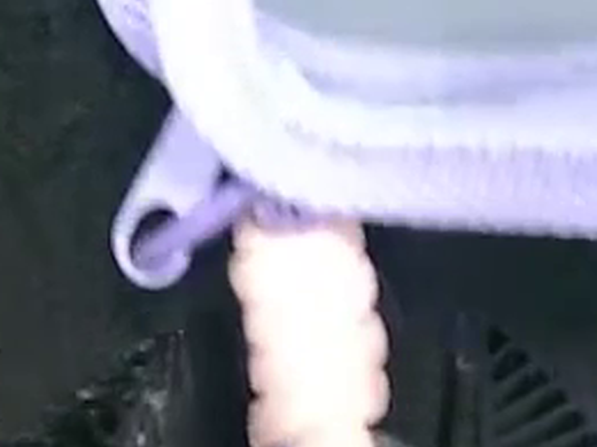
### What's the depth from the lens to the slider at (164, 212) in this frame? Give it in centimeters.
About 12.5 centimeters.

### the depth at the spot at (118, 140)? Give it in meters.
0.121 meters.

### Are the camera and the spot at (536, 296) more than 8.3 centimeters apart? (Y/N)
Y

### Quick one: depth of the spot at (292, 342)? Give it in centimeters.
Approximately 11.6 centimeters.

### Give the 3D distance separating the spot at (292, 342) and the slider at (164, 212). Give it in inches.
That's roughly 0.9 inches.

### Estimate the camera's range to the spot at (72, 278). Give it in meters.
Depth: 0.124 meters.

